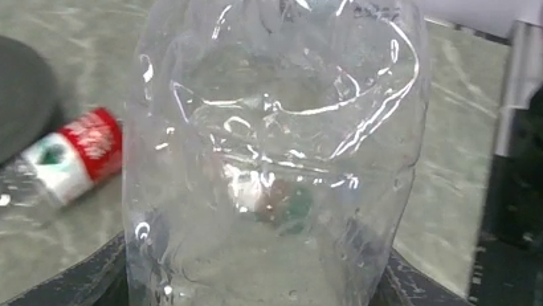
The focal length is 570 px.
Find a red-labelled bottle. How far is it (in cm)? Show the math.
Pixel: (73, 159)
Edge pixels: (12, 161), (53, 217)
Size in pixels = √((53 - 12)² + (217 - 161)²) = 69 px
Physical size ≈ 6.6 cm
Depth = focal length × physical size / size in pixels = 570 × 6.6 / 69 = 54.5 cm
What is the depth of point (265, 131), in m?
0.092
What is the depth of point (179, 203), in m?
0.098
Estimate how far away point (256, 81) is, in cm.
9.3
